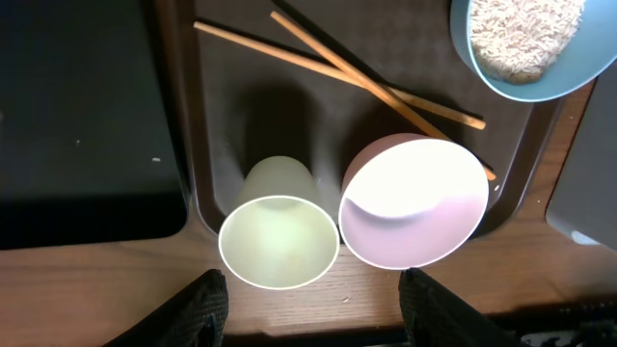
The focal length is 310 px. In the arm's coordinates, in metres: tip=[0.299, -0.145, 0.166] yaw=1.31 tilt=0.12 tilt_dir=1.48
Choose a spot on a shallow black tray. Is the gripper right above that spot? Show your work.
Shallow black tray: at (266, 109)
Spot straight below the gripper: (284, 124)
Gap right in the image ~ -0.014 m
Gap up in the image ~ 0.012 m
Image right, in the arm's axes = (cos(yaw), sin(yaw)) = (cos(1.31), sin(1.31)) = (0.258, 0.966)
Image up, in the arm's axes = (-sin(yaw), cos(yaw)) = (-0.966, 0.258)
Move = gap right * image right + gap up * image up = -0.014 * (0.258, 0.966) + 0.012 * (-0.966, 0.258) = (-0.015, -0.010) m
Goal = tip + move = (0.299, -0.145) + (-0.015, -0.010) = (0.284, -0.155) m
Distance to move = sqrt((-0.015)**2 + (-0.010)**2) = 0.018 m
Lined up (within 0.02 m)? 0.018 < 0.02, so yes
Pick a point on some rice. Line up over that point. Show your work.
Rice: at (523, 29)
Spot straight below the gripper: (284, 124)
Gap right in the image ~ 0.173 m
Gap up in the image ~ 0.072 m
Image right, in the arm's axes = (cos(yaw), sin(yaw)) = (cos(1.31), sin(1.31)) = (0.258, 0.966)
Image up, in the arm's axes = (-sin(yaw), cos(yaw)) = (-0.966, 0.258)
Move = gap right * image right + gap up * image up = 0.173 * (0.258, 0.966) + 0.072 * (-0.966, 0.258) = (-0.025, 0.186) m
Goal = tip + move = (0.299, -0.145) + (-0.025, 0.186) = (0.274, 0.041) m
Distance to move = sqrt((-0.025)**2 + 0.186**2) = 0.188 m
Lined up before the move (within 0.02 m)? 0.188 >= 0.02, so no
